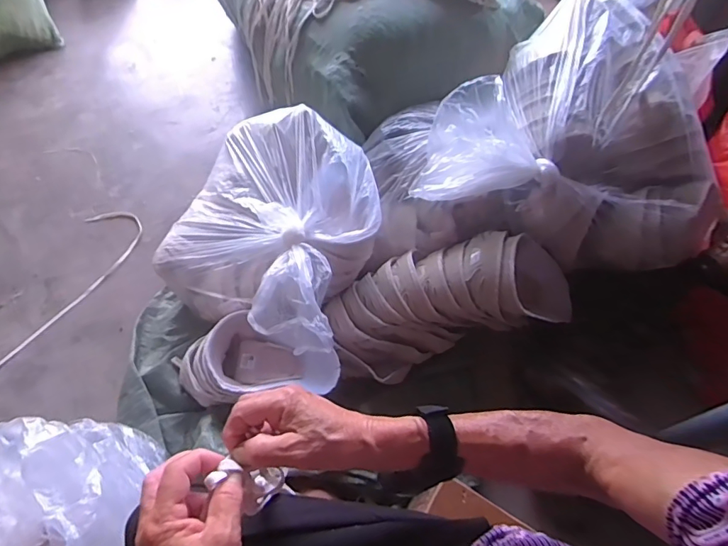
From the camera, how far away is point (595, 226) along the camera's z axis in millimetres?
798

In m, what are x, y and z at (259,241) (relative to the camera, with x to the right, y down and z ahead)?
(-0.188, -0.056, 0.833)

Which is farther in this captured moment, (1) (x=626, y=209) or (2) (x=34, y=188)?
(2) (x=34, y=188)

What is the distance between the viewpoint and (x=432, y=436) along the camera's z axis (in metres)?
0.380

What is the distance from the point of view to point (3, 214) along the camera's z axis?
3.704ft

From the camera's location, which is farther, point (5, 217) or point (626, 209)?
point (5, 217)

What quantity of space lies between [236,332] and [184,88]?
883 mm

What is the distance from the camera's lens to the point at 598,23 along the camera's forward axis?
2.677 feet

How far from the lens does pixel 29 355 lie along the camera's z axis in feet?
3.119

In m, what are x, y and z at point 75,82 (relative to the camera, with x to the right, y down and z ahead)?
(-0.897, -0.590, 1.409)

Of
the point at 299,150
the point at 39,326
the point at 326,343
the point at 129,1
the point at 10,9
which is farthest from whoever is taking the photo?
the point at 129,1

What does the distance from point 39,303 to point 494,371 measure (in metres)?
0.991

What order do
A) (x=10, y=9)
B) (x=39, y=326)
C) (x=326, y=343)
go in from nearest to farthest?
(x=326, y=343), (x=39, y=326), (x=10, y=9)

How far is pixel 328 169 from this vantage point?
2.692 feet

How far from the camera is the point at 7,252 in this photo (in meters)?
1.073

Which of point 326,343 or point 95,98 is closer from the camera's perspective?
point 326,343

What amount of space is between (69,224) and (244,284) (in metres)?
0.563

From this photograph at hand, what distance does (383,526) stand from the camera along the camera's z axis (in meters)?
0.446

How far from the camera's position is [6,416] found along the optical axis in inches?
34.94

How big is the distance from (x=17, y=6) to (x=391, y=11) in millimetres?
1218

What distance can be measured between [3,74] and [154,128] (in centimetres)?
56.9

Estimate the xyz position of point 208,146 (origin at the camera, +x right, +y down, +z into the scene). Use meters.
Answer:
(-0.422, -0.342, 1.248)

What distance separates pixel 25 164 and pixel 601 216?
1378 mm
